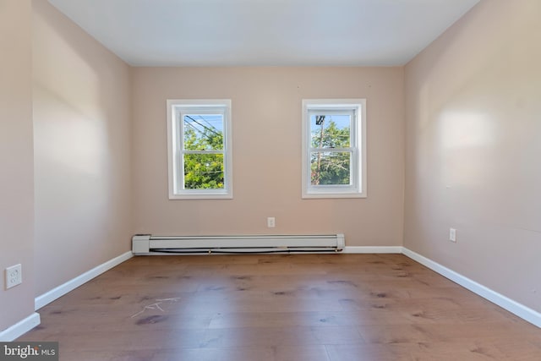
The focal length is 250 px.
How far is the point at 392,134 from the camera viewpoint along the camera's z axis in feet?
10.7

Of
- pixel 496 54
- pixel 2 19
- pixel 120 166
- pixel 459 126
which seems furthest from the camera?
pixel 120 166

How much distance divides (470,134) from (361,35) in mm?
1404

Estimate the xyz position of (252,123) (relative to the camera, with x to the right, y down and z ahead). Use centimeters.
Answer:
(-24, -75, 323)

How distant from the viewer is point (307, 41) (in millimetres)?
2590

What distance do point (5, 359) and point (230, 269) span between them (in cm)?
170

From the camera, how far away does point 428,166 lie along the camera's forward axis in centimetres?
277

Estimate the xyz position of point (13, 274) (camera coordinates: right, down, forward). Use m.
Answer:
(-1.58, 0.58, 1.52)

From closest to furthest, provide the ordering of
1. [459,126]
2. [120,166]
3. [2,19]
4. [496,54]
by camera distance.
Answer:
[2,19], [496,54], [459,126], [120,166]

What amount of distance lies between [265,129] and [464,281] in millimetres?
2615

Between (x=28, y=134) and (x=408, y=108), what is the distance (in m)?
3.72

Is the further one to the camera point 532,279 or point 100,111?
point 100,111

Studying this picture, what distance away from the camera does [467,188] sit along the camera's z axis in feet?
7.35

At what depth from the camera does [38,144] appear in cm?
193

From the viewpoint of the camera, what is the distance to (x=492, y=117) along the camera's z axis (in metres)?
1.98

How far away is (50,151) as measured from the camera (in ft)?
6.66

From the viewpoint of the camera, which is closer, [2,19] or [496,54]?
[2,19]

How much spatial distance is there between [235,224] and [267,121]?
1.42 meters

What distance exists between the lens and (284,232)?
3.27 metres

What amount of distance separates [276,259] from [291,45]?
2.46 m

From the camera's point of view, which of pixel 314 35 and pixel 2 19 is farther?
pixel 314 35

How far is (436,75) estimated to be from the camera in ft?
8.59

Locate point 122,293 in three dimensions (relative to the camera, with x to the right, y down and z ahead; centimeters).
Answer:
(-129, 99, 216)
